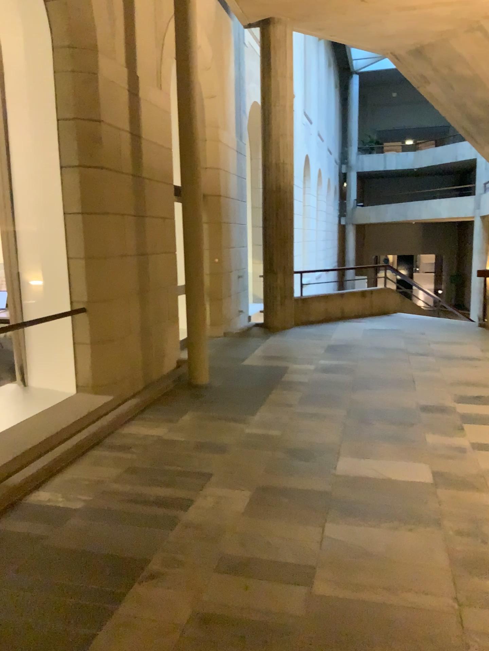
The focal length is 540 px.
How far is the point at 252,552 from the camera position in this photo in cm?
262

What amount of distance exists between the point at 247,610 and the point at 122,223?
11.7 feet

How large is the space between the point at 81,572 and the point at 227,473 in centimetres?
122

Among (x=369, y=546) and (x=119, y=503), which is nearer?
(x=369, y=546)

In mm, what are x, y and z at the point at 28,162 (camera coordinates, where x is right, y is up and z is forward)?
(-1828, 1323, 4617)

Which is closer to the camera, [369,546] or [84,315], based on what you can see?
[369,546]

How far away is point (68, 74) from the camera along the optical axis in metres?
4.61

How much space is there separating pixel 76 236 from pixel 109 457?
2053mm

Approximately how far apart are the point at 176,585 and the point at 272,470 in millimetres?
1278

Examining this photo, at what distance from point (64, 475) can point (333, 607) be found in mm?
2004

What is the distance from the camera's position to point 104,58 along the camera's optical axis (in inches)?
183

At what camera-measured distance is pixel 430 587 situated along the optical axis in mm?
2336

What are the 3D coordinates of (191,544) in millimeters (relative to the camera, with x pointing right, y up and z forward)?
(-259, -1119, 2691)

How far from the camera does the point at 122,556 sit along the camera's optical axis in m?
2.59

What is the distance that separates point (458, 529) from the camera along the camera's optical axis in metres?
2.79

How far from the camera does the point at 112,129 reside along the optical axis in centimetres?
477

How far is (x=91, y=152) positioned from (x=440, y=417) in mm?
3708

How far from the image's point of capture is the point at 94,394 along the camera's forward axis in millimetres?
4980

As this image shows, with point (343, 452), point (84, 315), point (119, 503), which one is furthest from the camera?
point (84, 315)

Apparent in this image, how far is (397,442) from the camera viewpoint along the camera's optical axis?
394 centimetres

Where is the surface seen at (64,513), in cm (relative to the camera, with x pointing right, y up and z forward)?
(-100, -108, 301)

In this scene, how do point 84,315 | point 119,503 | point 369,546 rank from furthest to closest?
1. point 84,315
2. point 119,503
3. point 369,546
